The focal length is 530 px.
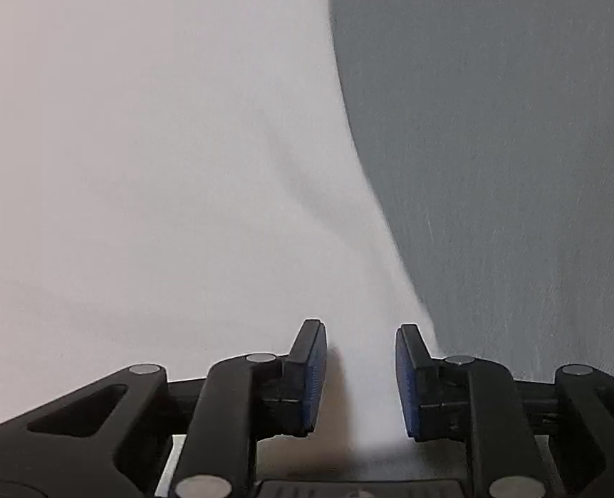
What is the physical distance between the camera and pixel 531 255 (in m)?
0.206

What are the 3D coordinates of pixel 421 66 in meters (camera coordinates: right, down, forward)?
(0.056, -0.091, 0.250)

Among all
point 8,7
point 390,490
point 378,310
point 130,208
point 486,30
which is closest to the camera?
point 390,490

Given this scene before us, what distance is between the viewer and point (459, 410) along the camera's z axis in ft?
0.305

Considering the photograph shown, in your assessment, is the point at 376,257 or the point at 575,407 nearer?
the point at 575,407

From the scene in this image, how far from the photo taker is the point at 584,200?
214mm

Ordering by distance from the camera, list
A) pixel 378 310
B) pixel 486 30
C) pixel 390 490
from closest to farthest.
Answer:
1. pixel 390 490
2. pixel 378 310
3. pixel 486 30

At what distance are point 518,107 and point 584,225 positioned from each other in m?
0.067

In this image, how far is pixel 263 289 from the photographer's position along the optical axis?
0.675 feet

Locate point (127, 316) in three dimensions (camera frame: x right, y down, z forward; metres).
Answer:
(-0.072, 0.028, 0.206)

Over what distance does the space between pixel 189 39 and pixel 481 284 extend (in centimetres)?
19.3

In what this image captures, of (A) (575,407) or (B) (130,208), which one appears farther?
(B) (130,208)

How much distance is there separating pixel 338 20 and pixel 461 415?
0.232m

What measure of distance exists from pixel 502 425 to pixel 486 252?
14.4cm

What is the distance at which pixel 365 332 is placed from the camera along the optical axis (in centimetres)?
19.5

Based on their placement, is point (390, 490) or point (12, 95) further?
point (12, 95)

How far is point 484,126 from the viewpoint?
0.766ft

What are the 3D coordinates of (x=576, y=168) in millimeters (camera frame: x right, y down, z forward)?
(123, -36, 221)

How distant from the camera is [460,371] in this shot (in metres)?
0.099

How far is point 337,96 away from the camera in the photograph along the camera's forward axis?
24.3 centimetres

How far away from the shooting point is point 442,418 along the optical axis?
0.311ft

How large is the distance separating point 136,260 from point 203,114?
3.02 inches

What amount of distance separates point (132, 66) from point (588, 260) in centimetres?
24.1
